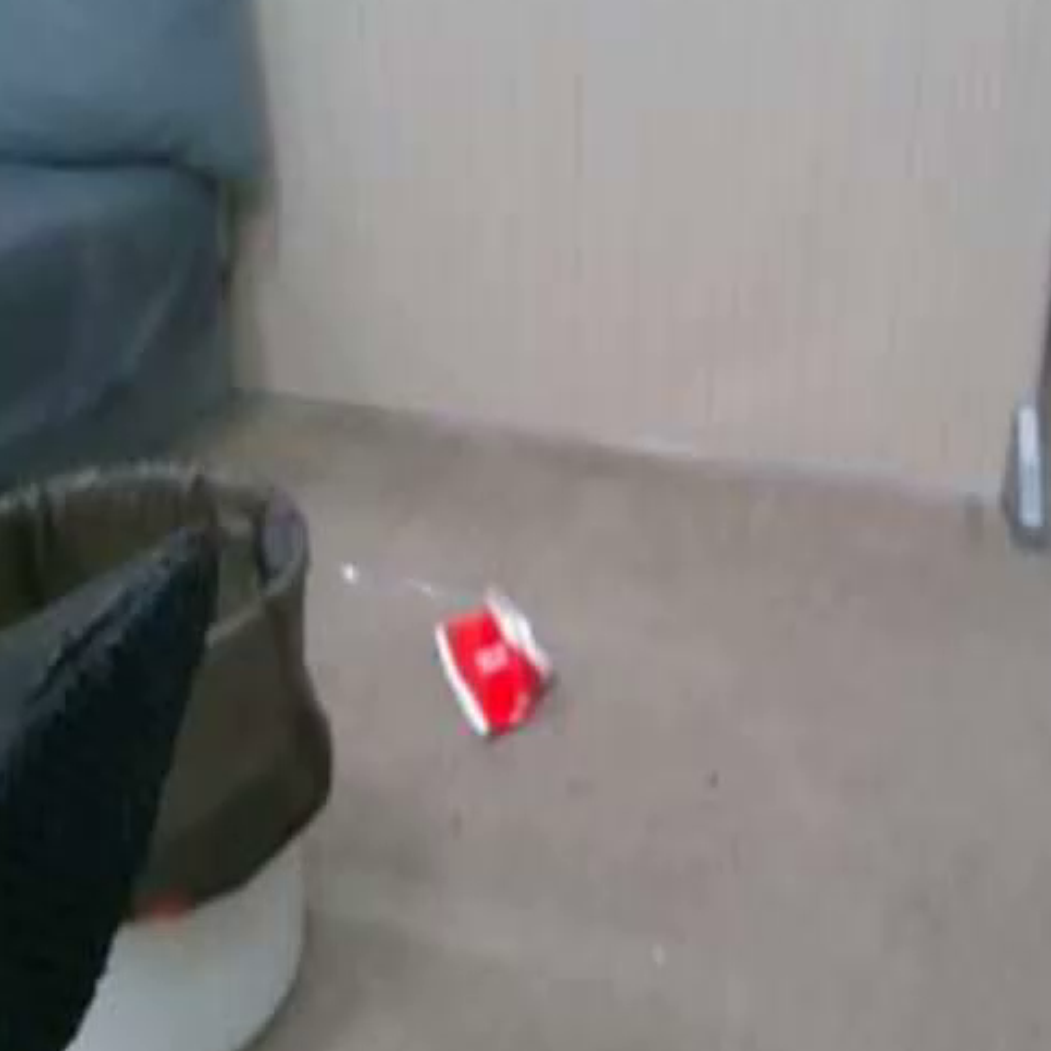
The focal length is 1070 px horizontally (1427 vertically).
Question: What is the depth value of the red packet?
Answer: The red packet sits about 42.5 inches away.

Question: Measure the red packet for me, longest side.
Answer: Somewhere around 5.5 inches.

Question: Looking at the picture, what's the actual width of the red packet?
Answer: Maybe 3.7 inches.

